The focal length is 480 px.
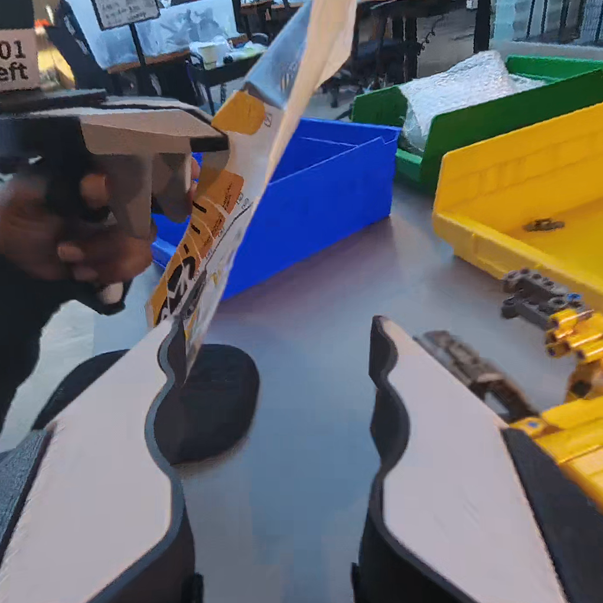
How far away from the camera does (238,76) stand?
99.88 inches

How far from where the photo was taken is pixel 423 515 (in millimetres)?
71

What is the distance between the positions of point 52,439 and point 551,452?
17.0cm

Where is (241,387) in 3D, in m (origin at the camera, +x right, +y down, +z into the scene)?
(-0.048, 0.070, 0.364)

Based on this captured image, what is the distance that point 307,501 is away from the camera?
28.4 cm

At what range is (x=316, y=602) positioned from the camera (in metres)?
0.229

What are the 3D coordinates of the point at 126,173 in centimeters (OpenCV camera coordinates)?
(-8.4, -5.8, 23.3)

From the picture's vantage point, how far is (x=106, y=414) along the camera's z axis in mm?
91

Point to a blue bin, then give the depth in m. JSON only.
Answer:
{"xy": [318, 180], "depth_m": 0.530}

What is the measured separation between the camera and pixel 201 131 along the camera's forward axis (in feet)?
0.693

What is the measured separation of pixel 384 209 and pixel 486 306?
231mm

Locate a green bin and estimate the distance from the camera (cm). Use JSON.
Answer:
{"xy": [483, 107], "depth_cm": 62.5}

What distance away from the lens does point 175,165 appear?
253mm

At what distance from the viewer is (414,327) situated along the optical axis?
0.425m
